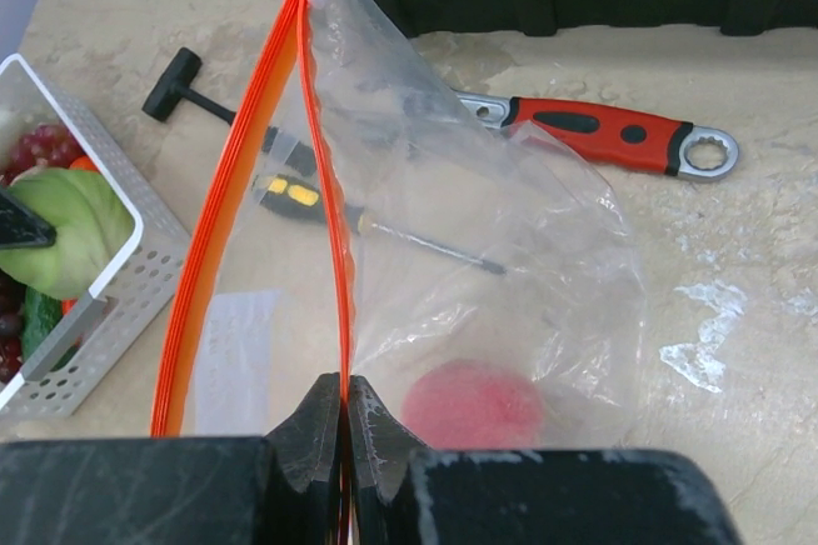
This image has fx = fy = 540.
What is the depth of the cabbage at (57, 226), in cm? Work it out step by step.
Physical size ≈ 9.8 cm
Opposite edges: (16, 279), (98, 175)
Size in pixels = √((98 − 16)² + (279 − 175)²) = 132 px
Distance from the camera = focal length × physical size ÷ size in pixels = 540 × 9.8 ÷ 132 = 40.1 cm
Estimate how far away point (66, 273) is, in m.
0.394
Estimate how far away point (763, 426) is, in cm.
27.2
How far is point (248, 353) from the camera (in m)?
0.423
